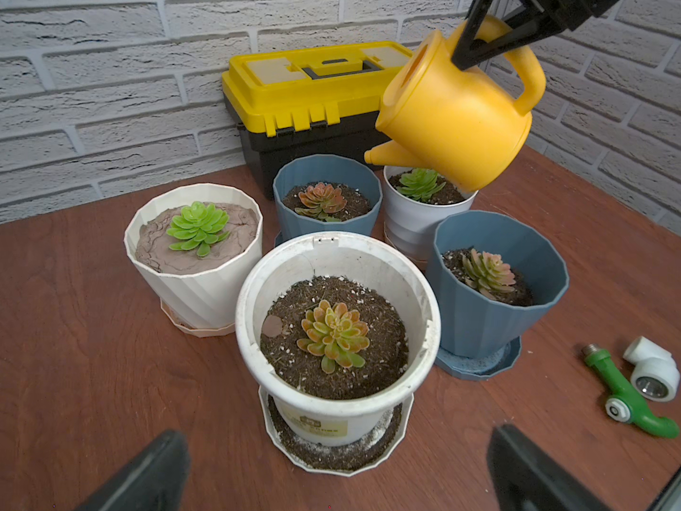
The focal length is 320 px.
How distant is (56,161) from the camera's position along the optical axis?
0.519 metres

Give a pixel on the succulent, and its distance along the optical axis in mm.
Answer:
(420, 185), 450 mm

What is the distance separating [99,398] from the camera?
34.1 centimetres

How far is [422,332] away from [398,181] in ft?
0.860

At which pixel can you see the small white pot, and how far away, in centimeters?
(415, 230), 44.1 centimeters

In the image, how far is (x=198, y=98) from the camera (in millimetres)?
581

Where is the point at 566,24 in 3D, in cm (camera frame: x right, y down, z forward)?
(16.2, -15.5, 23.0)

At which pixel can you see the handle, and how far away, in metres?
(528, 75), 0.269 metres

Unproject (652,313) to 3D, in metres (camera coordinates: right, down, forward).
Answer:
(0.452, 0.078, 0.463)

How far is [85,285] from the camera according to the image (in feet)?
1.427

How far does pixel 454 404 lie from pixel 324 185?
0.968 feet

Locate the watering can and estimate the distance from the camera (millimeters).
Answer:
(454,119), 280 millimeters

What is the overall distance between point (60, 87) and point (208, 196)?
30.4 centimetres

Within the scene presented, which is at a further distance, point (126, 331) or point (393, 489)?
point (126, 331)

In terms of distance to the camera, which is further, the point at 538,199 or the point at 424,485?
the point at 538,199

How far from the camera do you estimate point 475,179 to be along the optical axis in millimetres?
306

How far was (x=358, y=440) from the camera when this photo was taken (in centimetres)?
31.6

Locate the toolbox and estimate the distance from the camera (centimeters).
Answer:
(310, 85), 48.2 centimeters

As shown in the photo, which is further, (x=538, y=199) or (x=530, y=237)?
(x=538, y=199)

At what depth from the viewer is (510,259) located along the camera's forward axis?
1.300 ft

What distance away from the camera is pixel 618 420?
0.355 m

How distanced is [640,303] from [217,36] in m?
0.771
